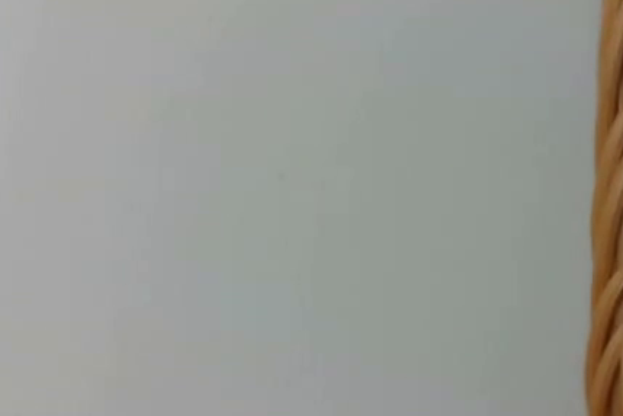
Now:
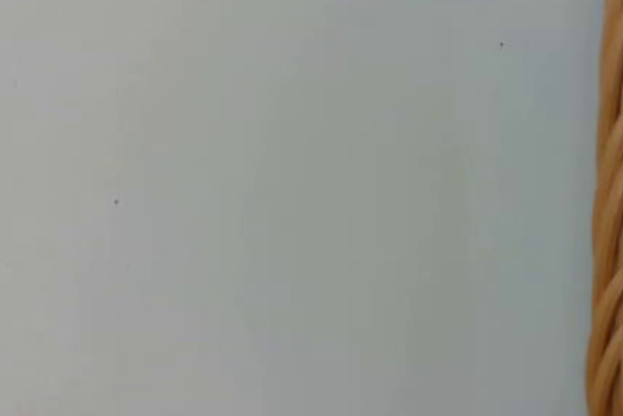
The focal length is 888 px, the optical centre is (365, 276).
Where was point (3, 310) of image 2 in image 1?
[160, 280]
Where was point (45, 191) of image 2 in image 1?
[205, 165]
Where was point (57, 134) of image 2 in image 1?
[219, 109]
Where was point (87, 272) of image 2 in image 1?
[240, 248]
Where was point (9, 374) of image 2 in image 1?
[162, 343]
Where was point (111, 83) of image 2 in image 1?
[272, 61]
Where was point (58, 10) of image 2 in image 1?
out of view
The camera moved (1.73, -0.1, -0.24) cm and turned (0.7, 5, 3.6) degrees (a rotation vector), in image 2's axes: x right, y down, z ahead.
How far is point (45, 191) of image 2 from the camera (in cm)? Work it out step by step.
Same point in image 1: (205, 165)
Lens distortion: small
Corrected for the turn = (205, 165) rotated by (-0.7, -5, -3.6) degrees = (117, 187)
Parallax in x = 117 − 45 = 72 px
Pixels from centre = 117 − 365 = -248 px
Depth = (focal length × move right − pixels from centre × move ahead) ÷ parallax = (888 × 1.73 − (-248) × (-0.24)) ÷ 72 = (1536.24 − 59.52) ÷ 72 = 1476.72 ÷ 72 = 20.5 cm
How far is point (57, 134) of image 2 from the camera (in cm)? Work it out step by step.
Same point in image 1: (219, 109)
Lens distortion: small
Corrected for the turn = (219, 109) rotated by (-0.7, -5, -3.6) degrees = (128, 129)
Parallax in x = 128 − 57 = 71 px
Pixels from centre = 128 − 365 = -237 px
Depth = (focal length × move right − pixels from centre × move ahead) ÷ parallax = (888 × 1.73 − (-237) × (-0.24)) ÷ 71 = (1536.24 − 56.88) ÷ 71 = 1479.36 ÷ 71 = 20.8 cm
